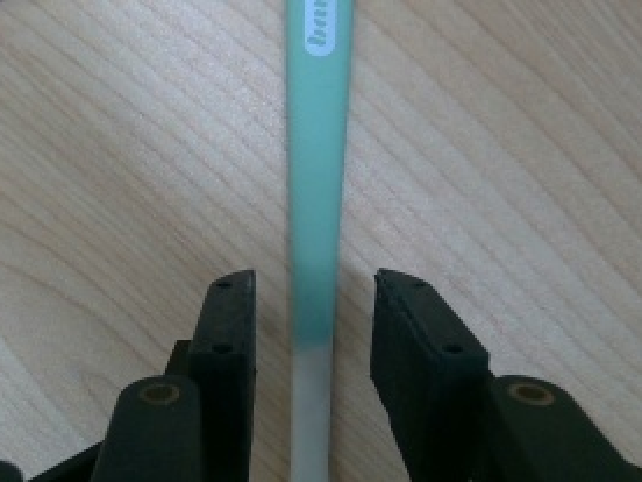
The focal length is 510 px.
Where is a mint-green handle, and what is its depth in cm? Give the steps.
Position in the image: (317, 50)
Endpoints: (289, 173), (343, 173)
Apparent span = 343 − 289 = 54 px
Physical span ≈ 1.3 cm
Distance from the camera = focal length × physical span ÷ apparent span = 510 × 1.3 ÷ 54 = 12.3 cm
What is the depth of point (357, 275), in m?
0.126
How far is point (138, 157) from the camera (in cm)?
12.2
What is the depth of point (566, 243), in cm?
12.3
